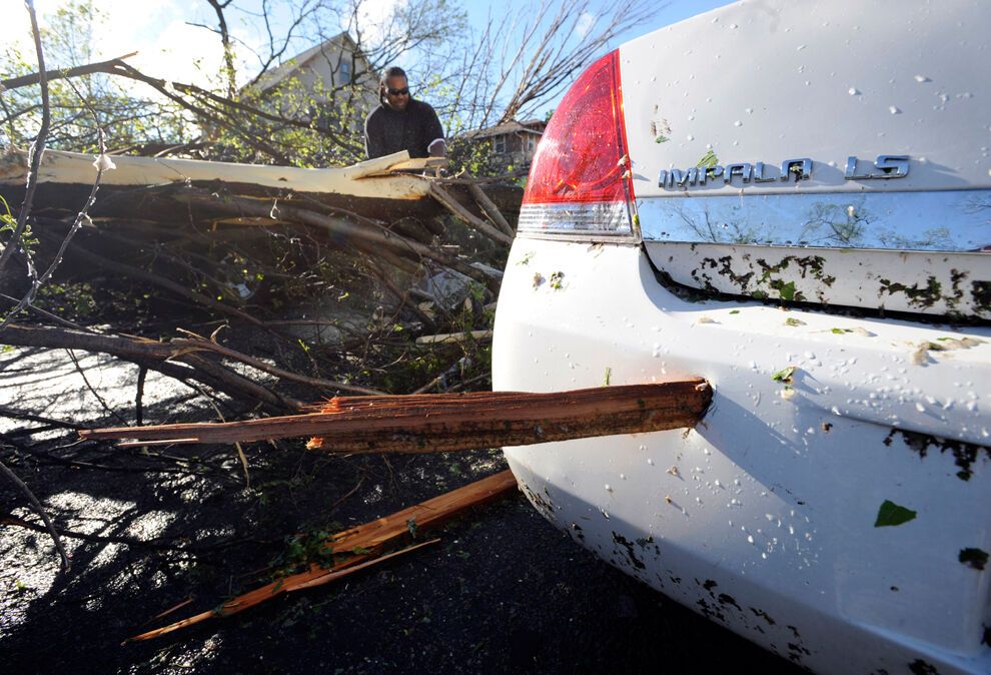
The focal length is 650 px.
**wondering how long the impala ls badge is
A) 30 cm B) 46 cm**
A

**which of the taillight lens and the wood splinter at (454, 418) does the camera see from farther away
A) the taillight lens B) the wood splinter**
A

**Camera-to-impala ls badge range?
A) 12 cm B) 41 cm C) 23 cm D) 76 cm**
D

